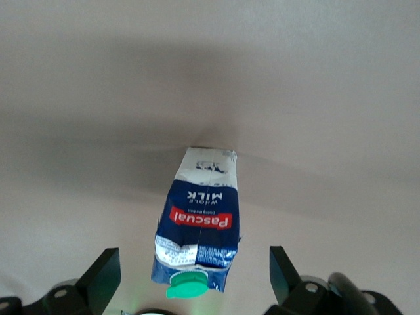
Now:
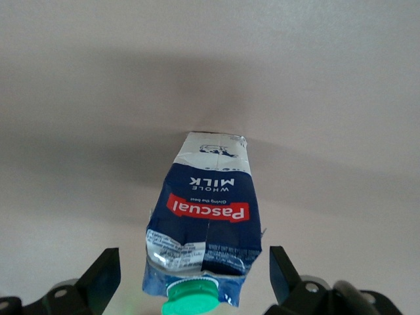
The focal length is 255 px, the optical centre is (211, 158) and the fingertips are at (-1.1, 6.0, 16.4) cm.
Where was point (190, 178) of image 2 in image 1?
[188, 192]
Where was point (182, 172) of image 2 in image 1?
[182, 188]
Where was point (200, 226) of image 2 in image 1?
[194, 232]
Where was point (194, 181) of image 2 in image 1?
[191, 195]
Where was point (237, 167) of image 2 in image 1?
[226, 182]
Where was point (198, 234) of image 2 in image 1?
[193, 238]
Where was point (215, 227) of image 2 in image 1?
[205, 233]
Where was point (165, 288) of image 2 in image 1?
[168, 277]
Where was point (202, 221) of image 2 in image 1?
[196, 228]
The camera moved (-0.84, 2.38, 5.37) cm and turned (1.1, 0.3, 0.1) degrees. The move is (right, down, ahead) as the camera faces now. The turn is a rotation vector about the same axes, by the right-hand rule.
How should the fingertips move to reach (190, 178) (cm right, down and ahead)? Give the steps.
Match in image 1: (188, 192)
Lens distortion: small
Without the rotation = (188, 192) rotated by (-1.1, -0.3, -0.1) degrees = (187, 197)
Disparity in y = 197 − 178 = 19 px
Pixels from centre = 197 − 158 = 39 px
Depth = (focal length × move down − pixels from centre × move ahead) ÷ disparity = (255 × 2.38 − 39 × 5.37) ÷ 19 = (606.9 − 209.43) ÷ 19 = 397.47 ÷ 19 = 20.9 cm
Right of the camera = (x − centre x) × depth ÷ focal length = (190 − 211) × 20.9 ÷ 255 = -1.7 cm
Down from the camera = (y − centre y) × depth ÷ focal length = (178 − 158) × 20.9 ÷ 255 = 1.6 cm
From the fingertips = (right, down, depth) − fingertips = (-1.7, 1.6, 20.9) − (-1.1, 6.0, 16.4) = (-0.6, -4.4, 4.5) cm
Between the fingers? no
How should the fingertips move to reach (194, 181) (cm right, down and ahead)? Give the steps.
Match in image 1: (191, 195)
Lens distortion: small
Without the rotation = (191, 195) rotated by (-1.1, -0.3, -0.1) degrees = (190, 200)
Disparity in y = 200 − 181 = 19 px
Pixels from centre = 200 − 158 = 42 px
Depth = (focal length × move down − pixels from centre × move ahead) ÷ disparity = (255 × 2.38 − 42 × 5.37) ÷ 19 = (606.9 − 225.54) ÷ 19 = 381.36 ÷ 19 = 20.1 cm
Right of the camera = (x − centre x) × depth ÷ focal length = (194 − 211) × 20.1 ÷ 255 = -1.3 cm
Down from the camera = (y − centre y) × depth ÷ focal length = (181 − 158) × 20.1 ÷ 255 = 1.8 cm
From the fingertips = (right, down, depth) − fingertips = (-1.3, 1.8, 20.1) − (-1.1, 6.0, 16.4) = (-0.2, -4.2, 3.7) cm
Between the fingers? no
